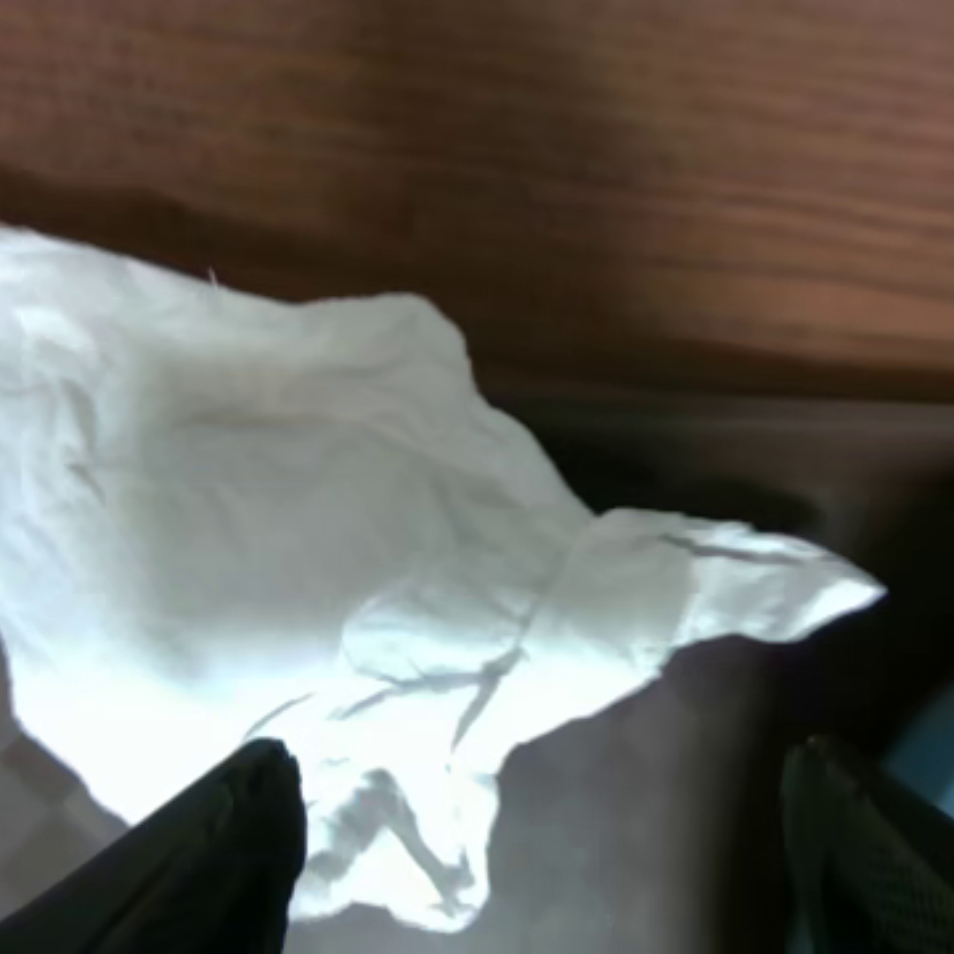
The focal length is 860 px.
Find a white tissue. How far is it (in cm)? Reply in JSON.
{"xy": [284, 555], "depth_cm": 13.0}
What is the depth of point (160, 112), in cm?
15.4
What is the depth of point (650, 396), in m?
0.169
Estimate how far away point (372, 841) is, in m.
0.144
